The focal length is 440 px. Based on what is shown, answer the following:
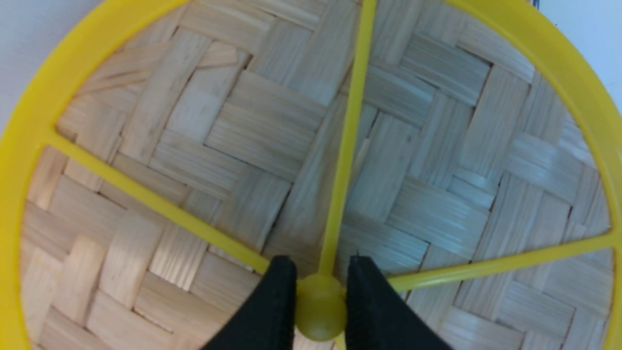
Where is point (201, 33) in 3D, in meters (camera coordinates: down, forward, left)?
(-0.047, 0.141, 0.036)

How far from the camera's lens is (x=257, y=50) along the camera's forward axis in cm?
13.9

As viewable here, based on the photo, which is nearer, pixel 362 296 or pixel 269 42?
pixel 362 296

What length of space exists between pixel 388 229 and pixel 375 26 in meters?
0.064

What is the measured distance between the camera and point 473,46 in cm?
14.1

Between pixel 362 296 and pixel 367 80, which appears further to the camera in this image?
pixel 367 80

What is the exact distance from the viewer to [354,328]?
0.336ft

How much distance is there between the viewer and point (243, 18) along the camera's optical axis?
0.139m

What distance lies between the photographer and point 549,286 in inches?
5.34

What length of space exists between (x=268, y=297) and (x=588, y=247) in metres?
0.105

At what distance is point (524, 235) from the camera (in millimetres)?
139

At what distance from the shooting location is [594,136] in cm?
14.0

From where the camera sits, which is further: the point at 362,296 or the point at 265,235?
the point at 265,235

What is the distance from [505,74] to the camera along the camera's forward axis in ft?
0.464

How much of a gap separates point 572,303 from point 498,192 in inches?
1.56

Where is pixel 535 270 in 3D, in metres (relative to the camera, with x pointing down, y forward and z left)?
(0.028, 0.137, -0.069)

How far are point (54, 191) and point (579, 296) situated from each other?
16.7 centimetres

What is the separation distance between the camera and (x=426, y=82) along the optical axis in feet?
0.461

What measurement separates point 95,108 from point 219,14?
50 millimetres

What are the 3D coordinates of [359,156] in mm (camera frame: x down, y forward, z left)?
(-8, 139, -15)
